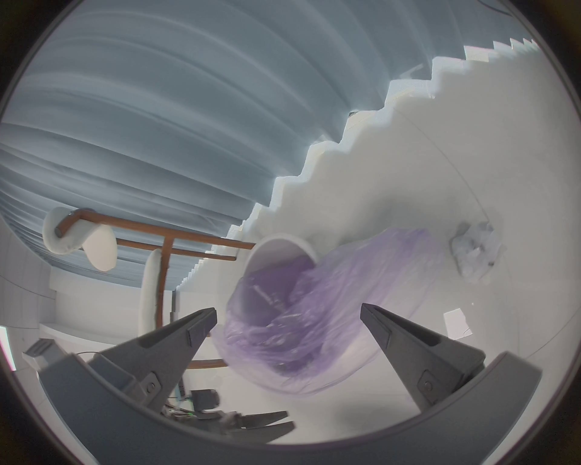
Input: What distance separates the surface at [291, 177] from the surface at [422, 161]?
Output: 48.1 cm
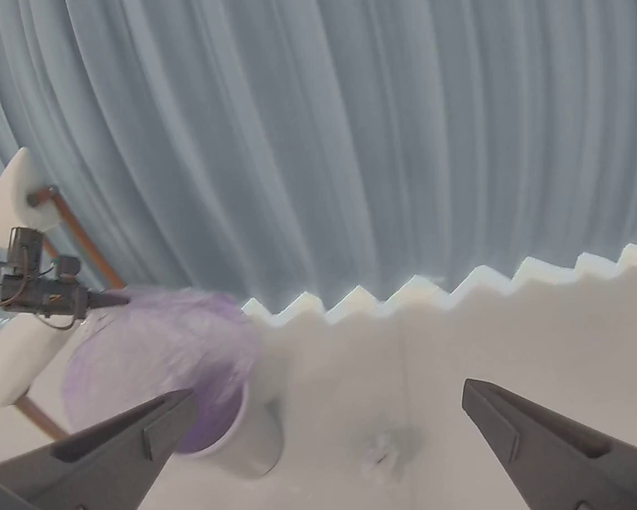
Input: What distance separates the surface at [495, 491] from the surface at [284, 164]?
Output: 82.3 cm
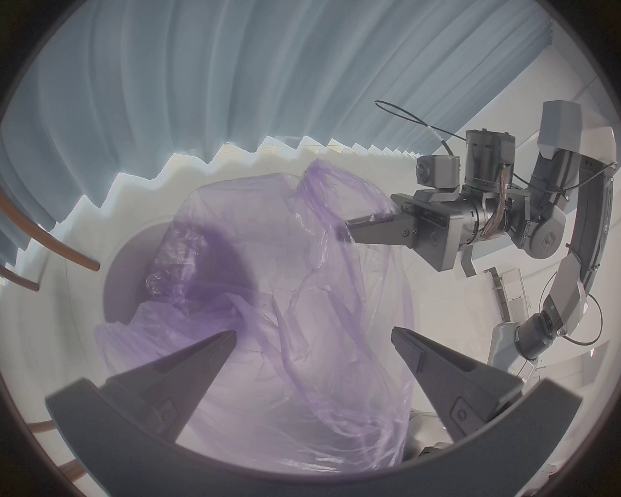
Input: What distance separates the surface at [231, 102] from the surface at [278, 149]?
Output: 31.3 cm
